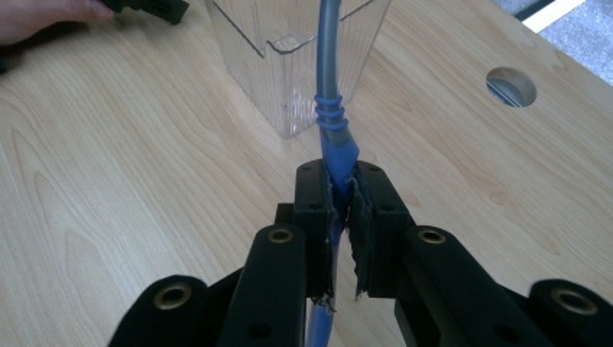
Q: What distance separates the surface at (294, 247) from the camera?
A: Somewhere near 6.6 centimeters.
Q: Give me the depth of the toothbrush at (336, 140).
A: I'd estimate 8.6 centimeters.
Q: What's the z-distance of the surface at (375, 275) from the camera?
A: That's 7.8 centimeters.
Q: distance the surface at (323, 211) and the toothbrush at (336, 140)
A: 2.1 centimeters
